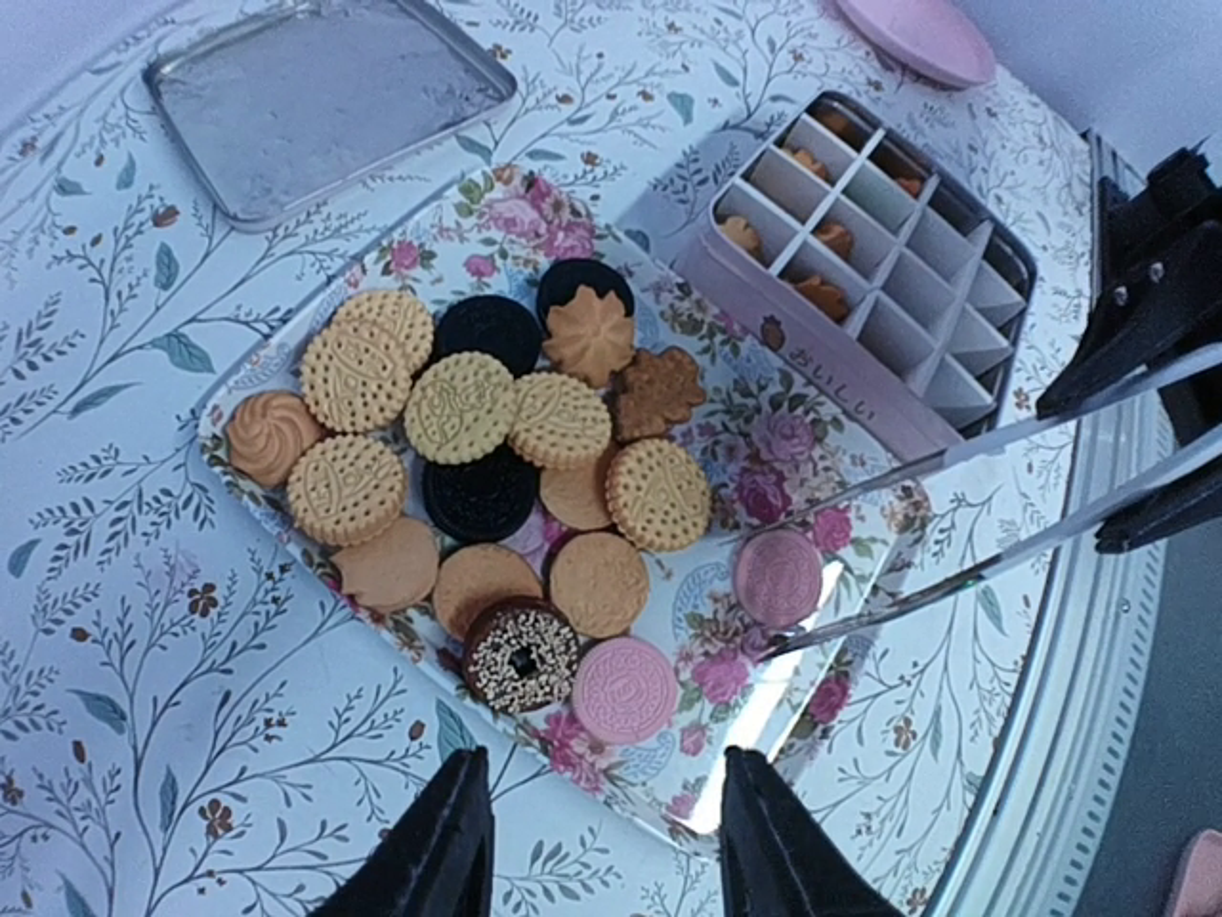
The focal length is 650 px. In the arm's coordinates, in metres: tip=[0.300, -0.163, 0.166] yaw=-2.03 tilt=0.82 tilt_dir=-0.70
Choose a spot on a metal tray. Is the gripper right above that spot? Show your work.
Metal tray: at (302, 96)
Spot straight below the gripper: (513, 717)
Error right in the image ~ -0.143 m
Error up in the image ~ 0.320 m
Image right, in the arm's axes = (cos(yaw), sin(yaw)) = (cos(-2.03), sin(-2.03)) = (-0.443, -0.896)
Image up, in the arm's axes = (-sin(yaw), cos(yaw)) = (0.896, -0.443)
Move = error right * image right + error up * image up = -0.143 * (-0.443, -0.896) + 0.320 * (0.896, -0.443) = (0.350, -0.014) m
Goal = tip + move = (0.300, -0.163) + (0.350, -0.014) = (0.650, -0.177) m
Length of the move = sqrt(0.350**2 + (-0.014)**2) = 0.350 m
Lined up (within 0.02 m)? 0.350 >= 0.02, so no
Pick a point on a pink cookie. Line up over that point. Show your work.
Pink cookie: at (625, 692)
Spot straight below the gripper: (513, 717)
Error right in the image ~ 0.045 m
Error up in the image ~ 0.009 m
Image right, in the arm's axes = (cos(yaw), sin(yaw)) = (cos(-2.03), sin(-2.03)) = (-0.443, -0.896)
Image up, in the arm's axes = (-sin(yaw), cos(yaw)) = (0.896, -0.443)
Move = error right * image right + error up * image up = 0.045 * (-0.443, -0.896) + 0.009 * (0.896, -0.443) = (-0.012, -0.044) m
Goal = tip + move = (0.300, -0.163) + (-0.012, -0.044) = (0.288, -0.207) m
Length of the move = sqrt((-0.012)**2 + (-0.044)**2) = 0.046 m
Lined up before the move (within 0.02 m)? 0.046 >= 0.02, so no
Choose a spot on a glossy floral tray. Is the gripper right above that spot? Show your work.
Glossy floral tray: at (774, 444)
Spot straight below the gripper: (513, 717)
Error right in the image ~ 0.123 m
Error up in the image ~ 0.123 m
Image right, in the arm's axes = (cos(yaw), sin(yaw)) = (cos(-2.03), sin(-2.03)) = (-0.443, -0.896)
Image up, in the arm's axes = (-sin(yaw), cos(yaw)) = (0.896, -0.443)
Move = error right * image right + error up * image up = 0.123 * (-0.443, -0.896) + 0.123 * (0.896, -0.443) = (0.056, -0.165) m
Goal = tip + move = (0.300, -0.163) + (0.056, -0.165) = (0.356, -0.328) m
Length of the move = sqrt(0.056**2 + (-0.165)**2) = 0.174 m
Lined up (within 0.02 m)? 0.174 >= 0.02, so no
